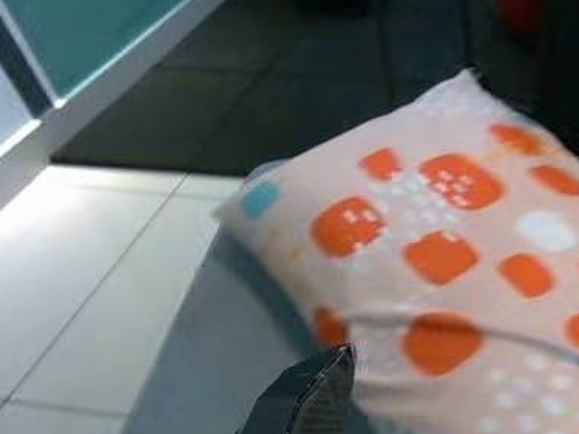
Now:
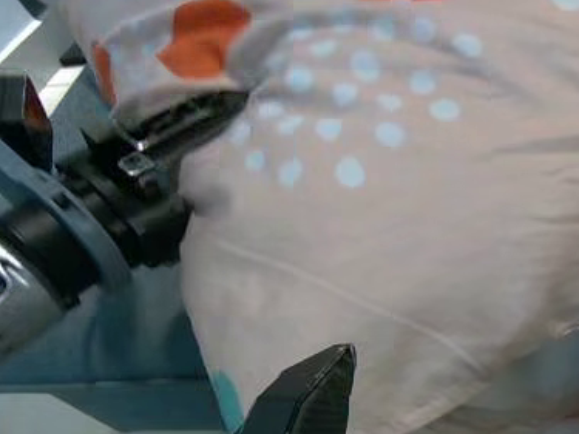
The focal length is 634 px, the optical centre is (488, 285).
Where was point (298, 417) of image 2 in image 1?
on the gripper
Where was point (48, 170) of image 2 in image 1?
hidden
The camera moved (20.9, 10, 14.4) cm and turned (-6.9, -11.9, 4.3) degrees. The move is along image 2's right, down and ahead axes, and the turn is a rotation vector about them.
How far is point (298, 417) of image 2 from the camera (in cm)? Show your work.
Same point in image 1: it moves with the camera, so can't triangulate
Estimated depth ≈ 8.5 cm
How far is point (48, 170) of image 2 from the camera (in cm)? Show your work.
Same point in image 1: hidden, so can't triangulate
Estimated depth ≈ 33.1 cm
